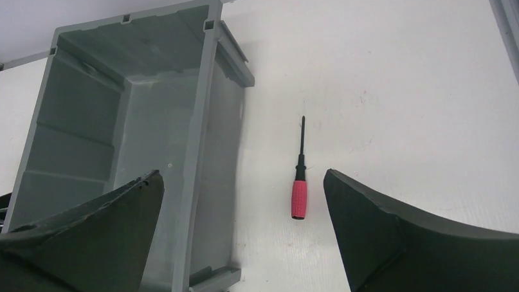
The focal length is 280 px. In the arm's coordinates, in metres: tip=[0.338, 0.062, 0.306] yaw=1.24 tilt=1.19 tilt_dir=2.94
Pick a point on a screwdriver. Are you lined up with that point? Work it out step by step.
Screwdriver: pixel (299, 190)
Where the gripper would land if lowered vertically: (306, 206)
Gap right in the picture: about -0.008 m
Gap up in the picture: about 0.024 m
Picture right, in the arm's axes = (cos(yaw), sin(yaw)) = (cos(1.24), sin(1.24)) = (0.325, 0.946)
Picture up, in the arm's axes = (-sin(yaw), cos(yaw)) = (-0.946, 0.325)
Move = gap right * picture right + gap up * picture up = -0.008 * (0.325, 0.946) + 0.024 * (-0.946, 0.325) = (-0.025, 0.000) m
Goal = tip + move = (0.338, 0.062) + (-0.025, 0.000) = (0.313, 0.062) m
Distance to move = sqrt((-0.025)^2 + 0.000^2) = 0.025 m
Lined up (within 0.02 m)? 0.025 >= 0.02, so no
